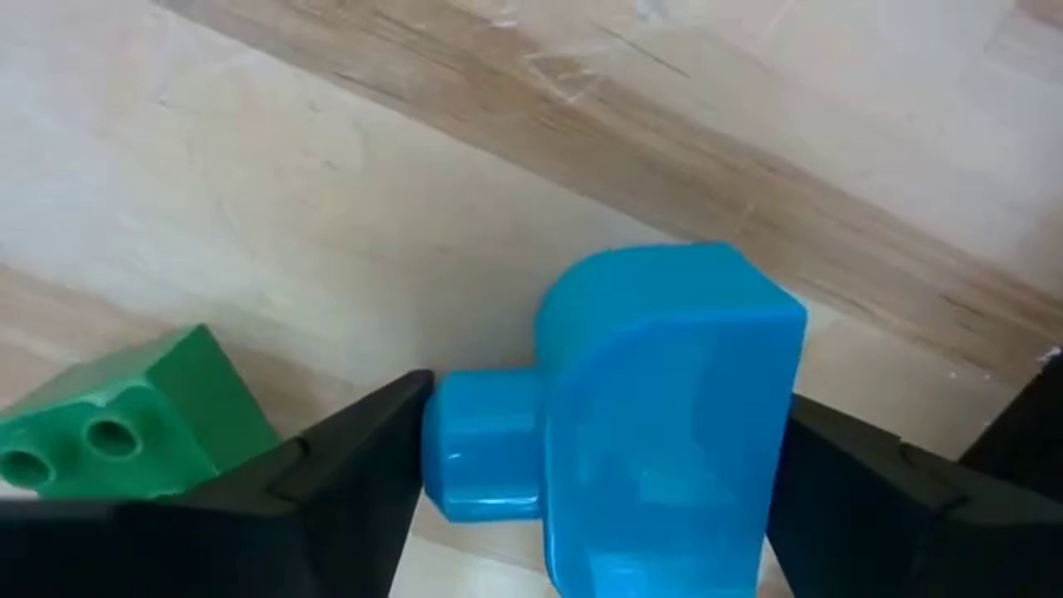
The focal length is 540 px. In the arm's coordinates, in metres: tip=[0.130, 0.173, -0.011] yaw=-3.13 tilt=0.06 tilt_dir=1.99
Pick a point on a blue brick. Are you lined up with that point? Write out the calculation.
Blue brick: at (666, 434)
Where the gripper would land: (585, 394)
Error right in the picture ≈ 0.009 m
Error up in the picture ≈ 0.011 m (measured parallel to the ground, though from here the point appears below the landing spot)
Picture right, in the arm's axes = (cos(yaw), sin(yaw)) = (cos(-3.13), sin(-3.13)) = (-1.000, -0.012)
Picture up, in the arm's axes = (-sin(yaw), cos(yaw)) = (0.012, -1.000)
Move = error right × picture right + error up × picture up = 0.009 × (-1.000, -0.012) + 0.011 × (0.012, -1.000) = (-0.009, -0.011) m
Goal = tip + move = (0.130, 0.173) + (-0.009, -0.011) = (0.121, 0.162) m
Length of the move = √((-0.009)² + (-0.011)²) = 0.014 m
Lined up (within 0.02 m)? 0.014 < 0.02, so yes
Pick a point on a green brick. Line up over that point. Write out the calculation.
Green brick: at (115, 422)
Where the gripper would land: (585, 394)
Error right in the picture ≈ -0.079 m
Error up in the picture ≈ 0.008 m (measured parallel to the ground, though from here the point appears below the landing spot)
Picture right, in the arm's axes = (cos(yaw), sin(yaw)) = (cos(-3.13), sin(-3.13)) = (-1.000, -0.012)
Picture up, in the arm's axes = (-sin(yaw), cos(yaw)) = (0.012, -1.000)
Move = error right × picture right + error up × picture up = -0.079 × (-1.000, -0.012) + 0.008 × (0.012, -1.000) = (0.079, -0.007) m
Goal = tip + move = (0.130, 0.173) + (0.079, -0.007) = (0.209, 0.166) m
Length of the move = √(0.079² + (-0.007)²) = 0.079 m
Already lined up (within 0.02 m)? 0.079 ≥ 0.02, so no
